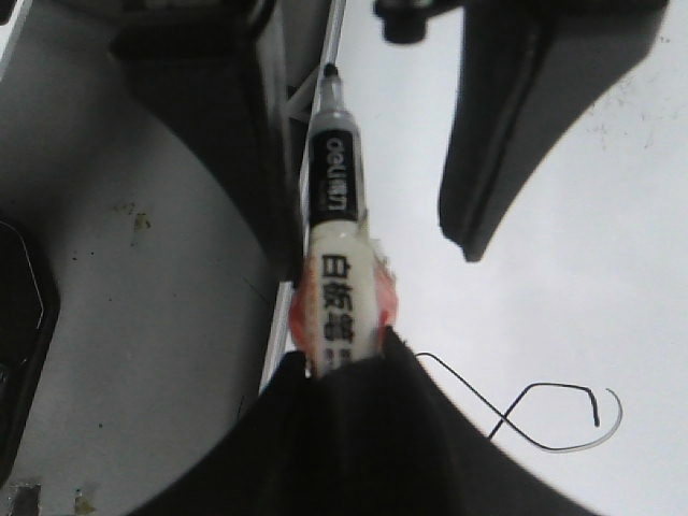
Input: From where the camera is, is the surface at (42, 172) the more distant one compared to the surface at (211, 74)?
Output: yes
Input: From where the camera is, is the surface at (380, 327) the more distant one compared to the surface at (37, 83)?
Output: no
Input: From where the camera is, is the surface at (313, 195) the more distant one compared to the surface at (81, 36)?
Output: no
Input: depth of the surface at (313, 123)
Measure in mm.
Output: 144
